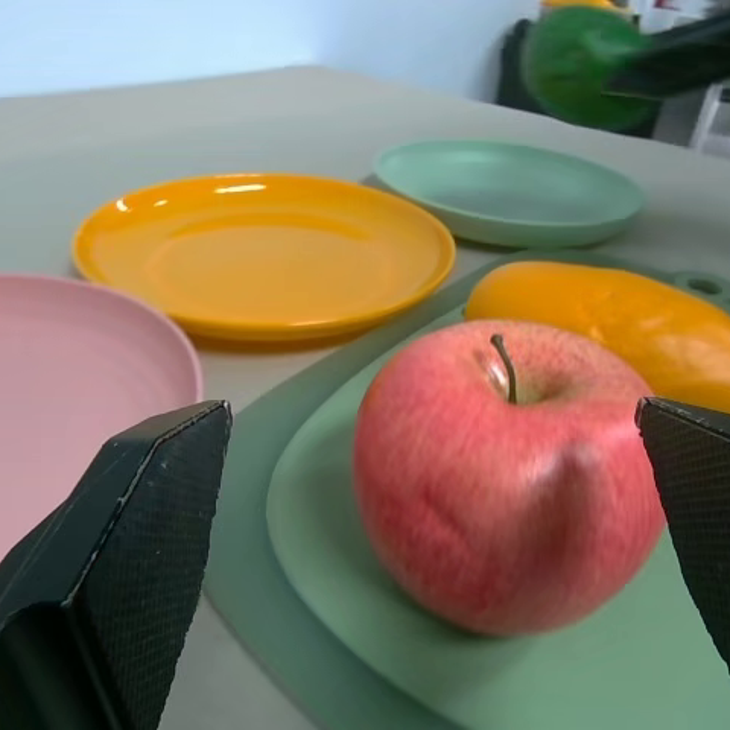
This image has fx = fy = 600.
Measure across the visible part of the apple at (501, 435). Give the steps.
True size ≈ 7.4 cm
Opposite edges: (488, 321), (525, 633)
Apparent size = √((525 - 488)² + (633 - 321)²) = 314 px
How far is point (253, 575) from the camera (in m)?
0.158
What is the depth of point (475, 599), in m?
0.120
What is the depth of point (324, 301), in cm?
28.7
